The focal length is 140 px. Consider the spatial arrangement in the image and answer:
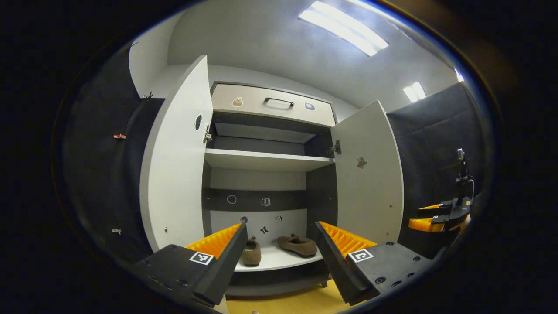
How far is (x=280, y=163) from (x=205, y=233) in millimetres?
442

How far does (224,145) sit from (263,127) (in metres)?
0.238

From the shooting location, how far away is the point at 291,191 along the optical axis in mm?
707

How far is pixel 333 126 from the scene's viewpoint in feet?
1.898

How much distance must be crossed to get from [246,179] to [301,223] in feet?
1.307

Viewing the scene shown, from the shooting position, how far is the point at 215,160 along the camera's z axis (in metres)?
0.506

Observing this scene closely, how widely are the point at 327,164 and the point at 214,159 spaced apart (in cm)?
46.5

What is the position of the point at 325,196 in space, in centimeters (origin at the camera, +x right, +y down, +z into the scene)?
(20.5, 18.6, 56.7)

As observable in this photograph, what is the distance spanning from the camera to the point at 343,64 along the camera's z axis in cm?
109.4

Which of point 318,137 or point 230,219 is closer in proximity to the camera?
point 230,219

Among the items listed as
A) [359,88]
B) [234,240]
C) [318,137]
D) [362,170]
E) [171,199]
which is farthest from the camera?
[359,88]

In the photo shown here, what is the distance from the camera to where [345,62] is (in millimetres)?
1048

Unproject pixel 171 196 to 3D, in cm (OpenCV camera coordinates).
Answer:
(-17.0, 6.7, 16.6)

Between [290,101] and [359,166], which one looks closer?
[359,166]

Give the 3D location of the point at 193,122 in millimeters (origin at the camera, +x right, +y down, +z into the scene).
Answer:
(-188, -93, 258)

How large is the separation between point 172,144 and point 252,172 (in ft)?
1.696

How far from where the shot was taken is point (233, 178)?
64.2 cm

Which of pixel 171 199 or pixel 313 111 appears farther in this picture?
pixel 313 111

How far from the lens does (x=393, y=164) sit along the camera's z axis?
0.911 feet

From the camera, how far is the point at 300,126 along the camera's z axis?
0.592m

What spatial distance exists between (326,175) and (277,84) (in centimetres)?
133.6

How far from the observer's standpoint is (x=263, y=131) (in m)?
0.665

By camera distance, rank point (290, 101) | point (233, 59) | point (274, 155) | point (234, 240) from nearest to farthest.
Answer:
1. point (234, 240)
2. point (274, 155)
3. point (290, 101)
4. point (233, 59)
